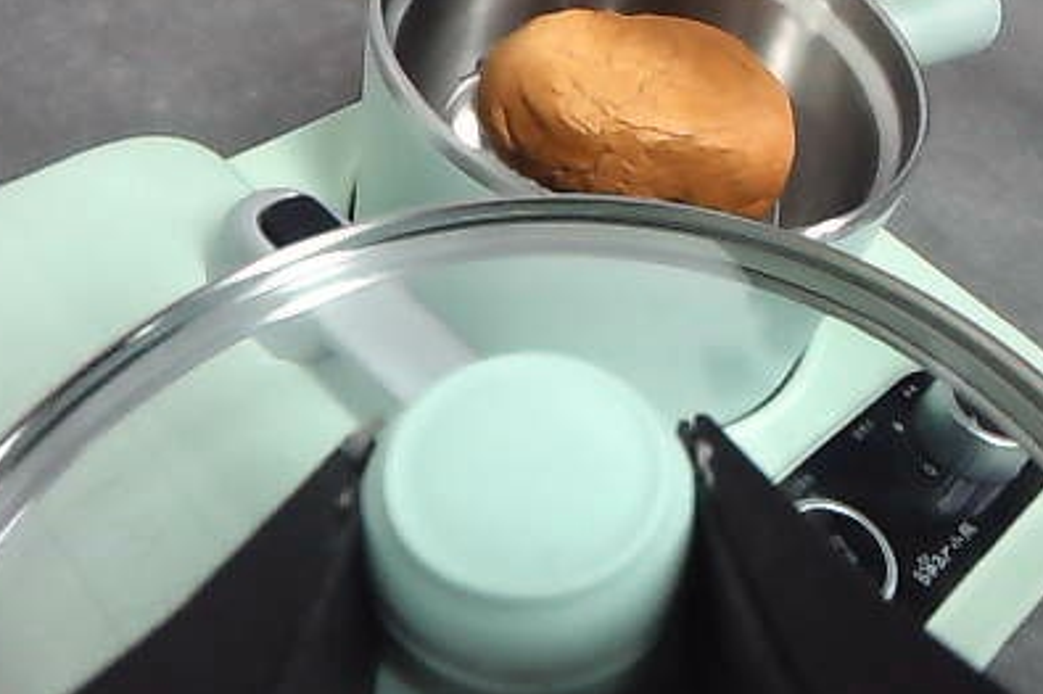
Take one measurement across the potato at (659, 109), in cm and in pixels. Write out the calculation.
Real span ~ 9.1 cm
Endpoints: (476, 84), (795, 128)
Span in the image = sqrt((795 - 476)**2 + (128 - 84)**2) = 322 px
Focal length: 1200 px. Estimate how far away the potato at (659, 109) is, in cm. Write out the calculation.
Depth = focal length * real span / span in the image = 1200 * 9.1 / 322 = 33.9 cm
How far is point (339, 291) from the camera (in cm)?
18.4
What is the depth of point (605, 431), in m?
0.110
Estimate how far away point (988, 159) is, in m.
0.553
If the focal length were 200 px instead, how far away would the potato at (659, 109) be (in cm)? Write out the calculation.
Depth = focal length * real span / span in the image = 200 * 9.1 / 322 = 5.7 cm
